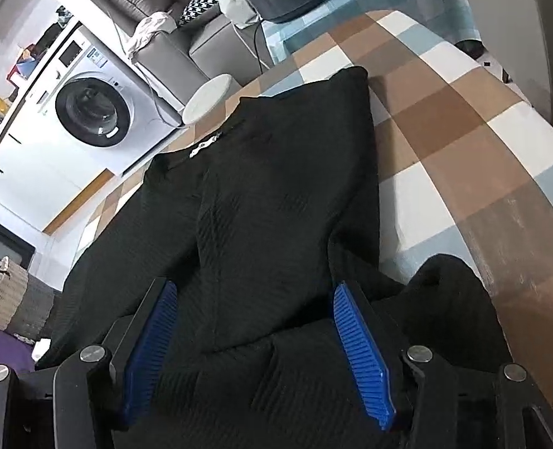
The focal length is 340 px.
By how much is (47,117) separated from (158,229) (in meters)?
2.321

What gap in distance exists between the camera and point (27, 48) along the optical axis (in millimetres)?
1927

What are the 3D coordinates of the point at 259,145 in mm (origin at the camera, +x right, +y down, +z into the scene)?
(-20, -95, 405)

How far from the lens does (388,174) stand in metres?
0.286

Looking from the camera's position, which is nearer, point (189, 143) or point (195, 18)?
point (189, 143)

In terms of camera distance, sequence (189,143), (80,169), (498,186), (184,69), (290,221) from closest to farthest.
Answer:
(498,186), (290,221), (189,143), (184,69), (80,169)

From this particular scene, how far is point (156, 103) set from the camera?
7.099 ft

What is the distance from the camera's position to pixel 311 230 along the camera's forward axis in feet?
0.854

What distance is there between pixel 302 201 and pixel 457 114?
0.545 ft

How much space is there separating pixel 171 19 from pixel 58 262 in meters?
1.985

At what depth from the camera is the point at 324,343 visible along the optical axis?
208 millimetres

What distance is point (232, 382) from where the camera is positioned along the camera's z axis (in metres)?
0.237

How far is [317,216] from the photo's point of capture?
0.875 ft

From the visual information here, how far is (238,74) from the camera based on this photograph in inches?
70.59

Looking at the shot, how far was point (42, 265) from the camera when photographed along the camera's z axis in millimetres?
2588

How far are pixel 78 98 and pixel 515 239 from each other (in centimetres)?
252.2

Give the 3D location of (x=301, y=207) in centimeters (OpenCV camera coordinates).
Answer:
(2.2, -1.5, 30.2)

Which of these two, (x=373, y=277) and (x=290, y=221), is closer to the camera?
(x=373, y=277)

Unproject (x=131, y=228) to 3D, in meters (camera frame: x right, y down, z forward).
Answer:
(-0.227, 0.009, 0.504)

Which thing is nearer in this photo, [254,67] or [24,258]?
[254,67]

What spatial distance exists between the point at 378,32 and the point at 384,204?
29.9 cm

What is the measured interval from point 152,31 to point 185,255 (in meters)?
1.767

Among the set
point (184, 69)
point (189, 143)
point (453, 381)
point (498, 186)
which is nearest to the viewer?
point (453, 381)
